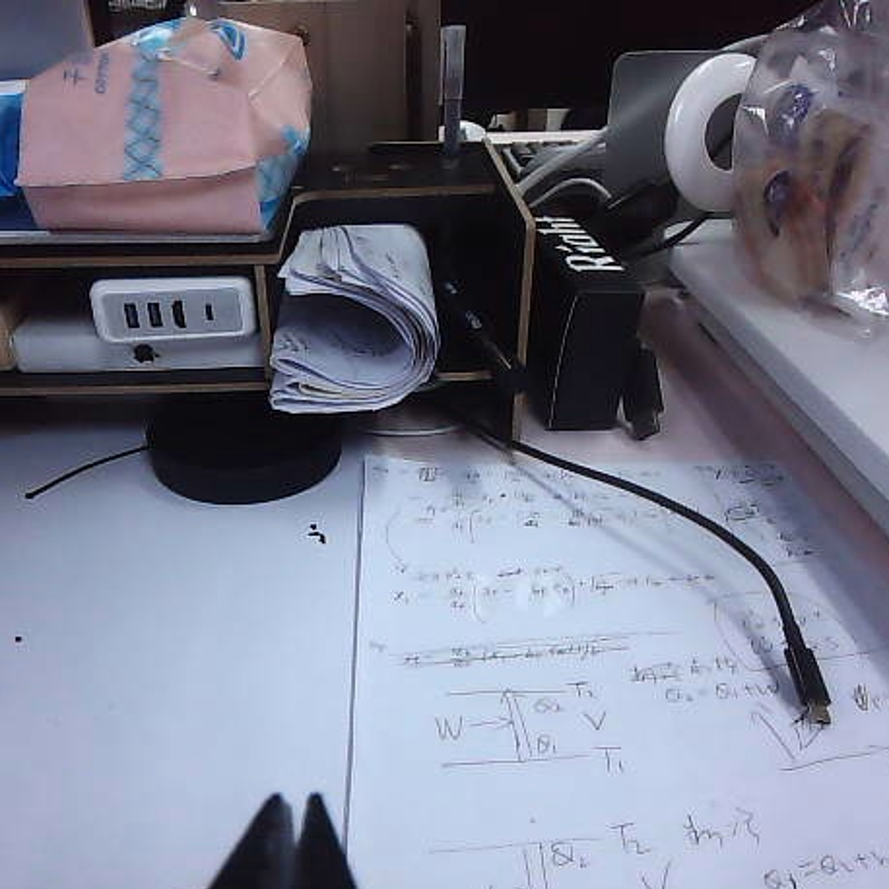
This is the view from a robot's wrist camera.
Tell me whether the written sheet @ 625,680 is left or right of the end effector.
right

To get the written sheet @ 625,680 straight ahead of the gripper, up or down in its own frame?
down

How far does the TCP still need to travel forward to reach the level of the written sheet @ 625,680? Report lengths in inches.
approx. 6.8 inches

